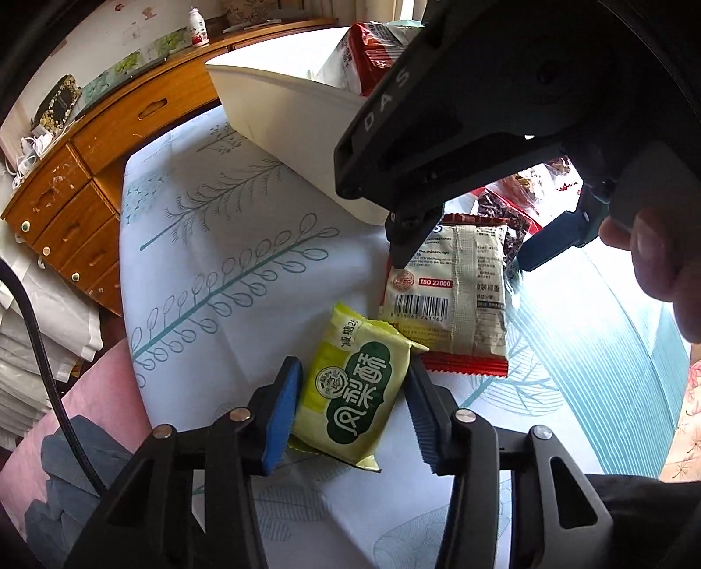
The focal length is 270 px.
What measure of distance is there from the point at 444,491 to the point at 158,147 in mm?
421

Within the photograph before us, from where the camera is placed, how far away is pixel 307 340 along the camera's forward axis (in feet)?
0.438

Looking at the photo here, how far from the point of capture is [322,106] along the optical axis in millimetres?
102

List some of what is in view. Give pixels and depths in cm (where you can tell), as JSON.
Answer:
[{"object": "wooden dresser", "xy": [88, 175]}, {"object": "green pack", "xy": [357, 401], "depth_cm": 10.3}, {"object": "red-and-white bag", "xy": [364, 57]}, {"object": "white bin", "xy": [285, 114], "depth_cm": 13.0}, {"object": "Lipo pack", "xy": [456, 298], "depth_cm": 12.4}, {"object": "tabletop", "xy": [246, 245], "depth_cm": 16.0}]

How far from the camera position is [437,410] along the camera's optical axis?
0.266 ft

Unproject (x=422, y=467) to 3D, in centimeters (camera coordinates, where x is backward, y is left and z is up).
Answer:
(-10.5, -3.5, -8.0)

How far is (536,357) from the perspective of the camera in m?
0.127

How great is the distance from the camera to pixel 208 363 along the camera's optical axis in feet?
0.420

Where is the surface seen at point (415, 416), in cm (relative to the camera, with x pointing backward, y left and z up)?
(-9.6, -2.6, -4.6)

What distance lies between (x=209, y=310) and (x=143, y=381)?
6.3 centimetres

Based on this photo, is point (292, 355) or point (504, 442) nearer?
point (504, 442)

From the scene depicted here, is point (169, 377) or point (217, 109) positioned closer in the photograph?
point (169, 377)

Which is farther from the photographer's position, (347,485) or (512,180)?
(512,180)

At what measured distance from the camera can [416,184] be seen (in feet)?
0.286

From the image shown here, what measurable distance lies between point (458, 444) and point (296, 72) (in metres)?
0.362

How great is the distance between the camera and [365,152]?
6.9 cm

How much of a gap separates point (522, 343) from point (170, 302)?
0.704 ft

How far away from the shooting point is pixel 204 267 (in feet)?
0.507
